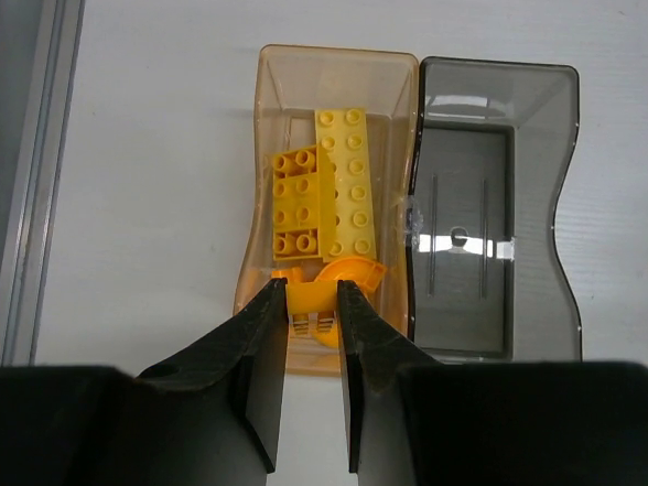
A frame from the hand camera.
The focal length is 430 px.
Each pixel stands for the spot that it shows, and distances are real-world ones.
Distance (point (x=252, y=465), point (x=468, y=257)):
21.6 cm
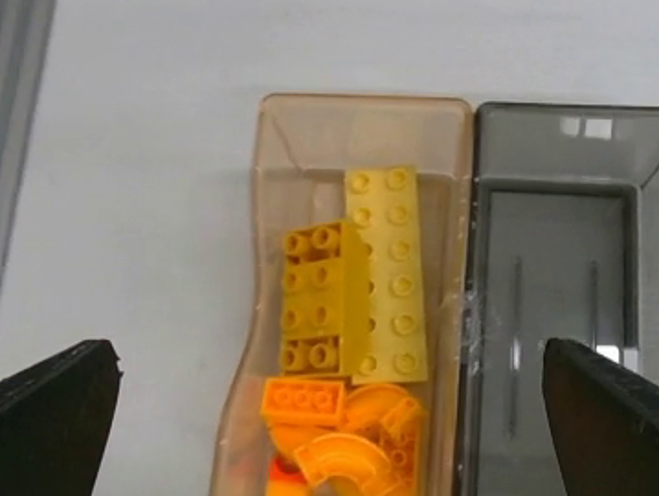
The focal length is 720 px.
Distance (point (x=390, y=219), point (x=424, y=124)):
4.7 cm
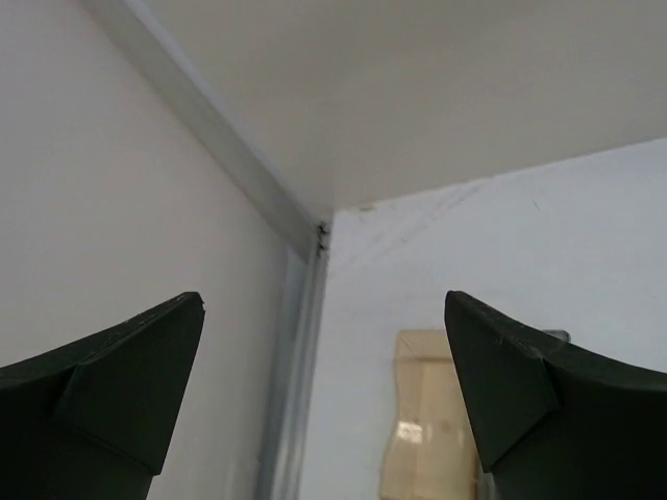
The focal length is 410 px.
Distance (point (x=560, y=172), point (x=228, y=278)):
46.5 cm
